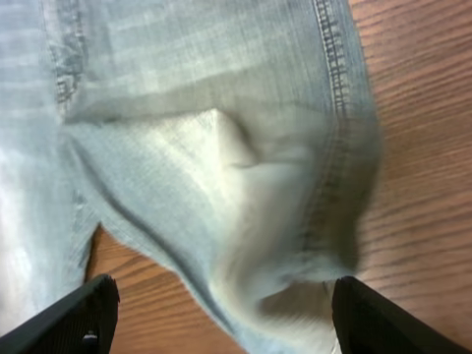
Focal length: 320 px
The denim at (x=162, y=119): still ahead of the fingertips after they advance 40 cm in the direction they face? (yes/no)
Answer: no
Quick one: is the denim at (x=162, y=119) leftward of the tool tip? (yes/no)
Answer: yes
